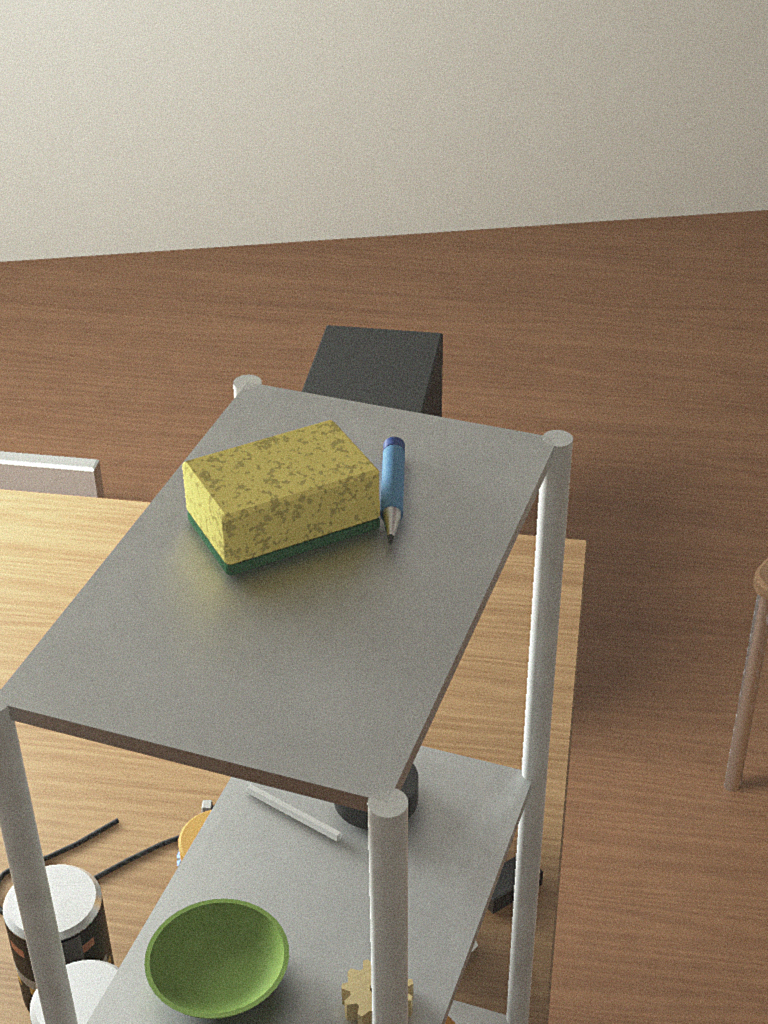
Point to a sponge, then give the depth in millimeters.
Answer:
[281, 496], 761 millimeters

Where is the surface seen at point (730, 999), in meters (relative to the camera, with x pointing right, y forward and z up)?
(0.523, 2.312, -0.735)

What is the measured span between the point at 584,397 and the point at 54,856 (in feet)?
8.355

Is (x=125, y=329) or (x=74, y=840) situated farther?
(x=125, y=329)

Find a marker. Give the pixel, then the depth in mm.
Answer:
(392,485), 812 mm

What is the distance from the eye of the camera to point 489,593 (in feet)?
2.518

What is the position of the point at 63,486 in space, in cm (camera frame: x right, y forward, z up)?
(-65.5, 313.2, 5.2)

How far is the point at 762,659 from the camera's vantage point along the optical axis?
97.46 inches

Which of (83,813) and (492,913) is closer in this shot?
(492,913)

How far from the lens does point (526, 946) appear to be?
112.3 centimetres

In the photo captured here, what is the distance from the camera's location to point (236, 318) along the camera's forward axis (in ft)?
13.186

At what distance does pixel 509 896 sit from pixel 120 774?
38.1 cm

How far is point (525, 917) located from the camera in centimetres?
110.3

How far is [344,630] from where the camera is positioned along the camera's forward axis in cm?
73.6

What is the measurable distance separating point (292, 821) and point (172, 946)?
4.91 inches

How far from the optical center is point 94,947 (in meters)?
1.162

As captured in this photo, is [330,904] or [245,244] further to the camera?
[245,244]

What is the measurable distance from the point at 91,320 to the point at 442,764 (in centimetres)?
316.1

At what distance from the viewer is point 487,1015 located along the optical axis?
1.190m
